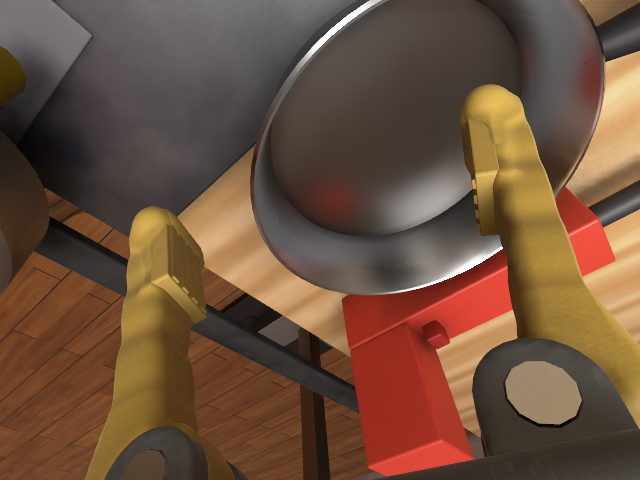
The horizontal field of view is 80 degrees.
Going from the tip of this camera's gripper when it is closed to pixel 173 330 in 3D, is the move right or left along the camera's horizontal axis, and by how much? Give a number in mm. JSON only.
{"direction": "left", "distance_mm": 39}

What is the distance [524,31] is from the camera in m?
0.176

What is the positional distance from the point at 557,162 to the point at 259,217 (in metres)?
0.164

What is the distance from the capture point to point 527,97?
0.207 m

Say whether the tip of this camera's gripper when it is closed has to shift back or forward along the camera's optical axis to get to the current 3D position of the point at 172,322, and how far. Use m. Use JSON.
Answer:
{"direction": "back", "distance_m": 0.030}

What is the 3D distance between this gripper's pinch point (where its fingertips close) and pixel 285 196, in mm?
89

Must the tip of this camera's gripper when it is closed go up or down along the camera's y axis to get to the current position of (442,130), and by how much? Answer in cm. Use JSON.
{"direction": "up", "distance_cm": 4.2}

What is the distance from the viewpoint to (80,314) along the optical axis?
1402 mm

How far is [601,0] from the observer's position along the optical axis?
0.188m

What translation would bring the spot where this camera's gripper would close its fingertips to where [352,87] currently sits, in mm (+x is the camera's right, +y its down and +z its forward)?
(17, -55, 51)

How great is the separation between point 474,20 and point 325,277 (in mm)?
150

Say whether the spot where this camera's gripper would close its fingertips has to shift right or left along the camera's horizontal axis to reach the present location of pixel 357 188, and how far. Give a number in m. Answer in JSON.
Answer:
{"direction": "right", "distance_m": 0.024}

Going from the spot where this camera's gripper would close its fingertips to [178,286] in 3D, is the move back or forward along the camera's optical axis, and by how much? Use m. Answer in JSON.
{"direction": "back", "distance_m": 0.025}

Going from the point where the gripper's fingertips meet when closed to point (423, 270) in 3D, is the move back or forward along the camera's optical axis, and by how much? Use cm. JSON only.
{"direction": "forward", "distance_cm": 11.3}

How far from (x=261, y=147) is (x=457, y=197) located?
154 millimetres

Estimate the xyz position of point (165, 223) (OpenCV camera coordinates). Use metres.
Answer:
(-0.052, -0.006, 0.128)

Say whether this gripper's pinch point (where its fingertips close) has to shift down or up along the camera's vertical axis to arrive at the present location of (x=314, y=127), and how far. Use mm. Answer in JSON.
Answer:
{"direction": "up", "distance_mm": 38}

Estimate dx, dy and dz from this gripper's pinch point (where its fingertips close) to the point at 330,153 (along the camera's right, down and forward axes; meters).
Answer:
(0.007, -0.028, 0.074)

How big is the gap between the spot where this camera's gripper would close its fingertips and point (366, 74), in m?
0.081

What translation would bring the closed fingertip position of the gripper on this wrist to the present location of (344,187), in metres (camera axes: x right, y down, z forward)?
(0.016, -0.011, 0.092)
